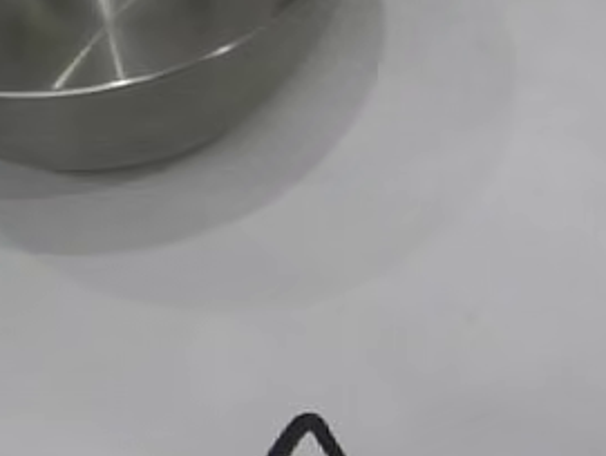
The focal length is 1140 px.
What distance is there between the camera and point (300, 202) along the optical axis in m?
0.330

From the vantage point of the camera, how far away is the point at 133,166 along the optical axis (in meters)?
0.337

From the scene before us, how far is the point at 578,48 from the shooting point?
0.360m

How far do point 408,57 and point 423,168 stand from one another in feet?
0.141

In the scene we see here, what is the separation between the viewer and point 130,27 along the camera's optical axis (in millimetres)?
359

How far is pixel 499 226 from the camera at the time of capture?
0.324m

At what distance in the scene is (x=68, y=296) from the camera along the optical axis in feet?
1.032

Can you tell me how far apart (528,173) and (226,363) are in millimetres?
105

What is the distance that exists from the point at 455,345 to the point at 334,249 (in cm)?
4.4

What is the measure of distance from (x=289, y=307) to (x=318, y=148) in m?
0.054

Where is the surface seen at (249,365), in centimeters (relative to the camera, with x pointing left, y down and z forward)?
(1.4, 3.6, 30.1)

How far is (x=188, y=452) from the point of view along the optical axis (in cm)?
28.8

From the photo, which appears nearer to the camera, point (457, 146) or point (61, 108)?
point (61, 108)

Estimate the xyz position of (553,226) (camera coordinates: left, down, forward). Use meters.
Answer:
(-0.071, 0.000, 0.323)

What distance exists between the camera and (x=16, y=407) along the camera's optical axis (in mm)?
297

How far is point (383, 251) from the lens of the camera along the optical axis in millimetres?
320

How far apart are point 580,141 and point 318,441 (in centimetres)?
12.3

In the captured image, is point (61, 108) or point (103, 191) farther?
point (103, 191)

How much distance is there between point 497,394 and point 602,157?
8.6cm

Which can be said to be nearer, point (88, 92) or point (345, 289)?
point (88, 92)

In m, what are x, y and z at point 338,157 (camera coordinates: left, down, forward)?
(-0.011, -0.021, 0.338)
